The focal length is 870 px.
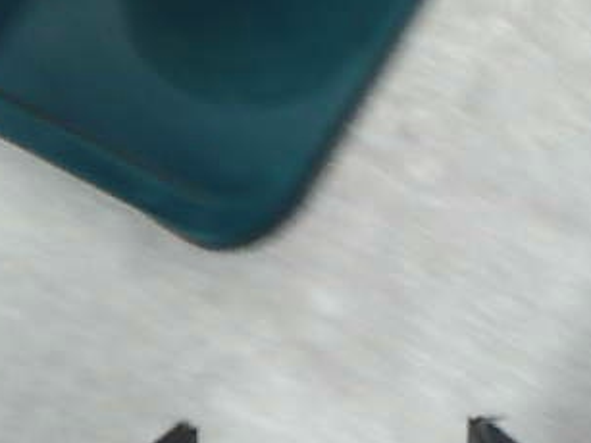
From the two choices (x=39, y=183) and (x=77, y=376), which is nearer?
(x=77, y=376)

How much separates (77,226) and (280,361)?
0.271 ft

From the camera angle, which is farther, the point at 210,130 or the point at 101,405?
the point at 210,130

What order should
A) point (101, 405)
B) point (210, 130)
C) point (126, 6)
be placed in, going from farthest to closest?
point (126, 6) → point (210, 130) → point (101, 405)

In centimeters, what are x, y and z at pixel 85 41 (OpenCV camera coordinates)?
(-7.3, -6.2, 30.7)

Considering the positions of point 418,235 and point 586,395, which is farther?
point 418,235

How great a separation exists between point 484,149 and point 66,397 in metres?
0.147

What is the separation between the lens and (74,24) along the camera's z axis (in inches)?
12.25

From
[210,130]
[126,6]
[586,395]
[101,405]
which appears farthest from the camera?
[126,6]

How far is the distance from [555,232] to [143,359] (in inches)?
5.03

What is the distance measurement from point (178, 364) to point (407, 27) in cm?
13.1

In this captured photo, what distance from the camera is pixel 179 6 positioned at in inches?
12.02

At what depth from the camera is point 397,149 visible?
0.272 m

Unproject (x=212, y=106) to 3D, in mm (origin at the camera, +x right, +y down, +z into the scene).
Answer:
(-27, -37, 286)

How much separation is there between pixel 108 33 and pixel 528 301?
169 millimetres

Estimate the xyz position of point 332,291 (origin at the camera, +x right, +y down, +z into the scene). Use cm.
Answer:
(1.1, 2.1, 25.8)

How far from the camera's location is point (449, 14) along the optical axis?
287mm

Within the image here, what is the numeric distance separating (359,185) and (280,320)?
0.049 m

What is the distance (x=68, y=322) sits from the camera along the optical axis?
0.271 m

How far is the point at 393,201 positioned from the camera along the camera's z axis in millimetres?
266

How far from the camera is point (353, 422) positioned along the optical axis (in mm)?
242

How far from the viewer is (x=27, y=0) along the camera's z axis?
31.9 centimetres

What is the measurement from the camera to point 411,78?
281mm
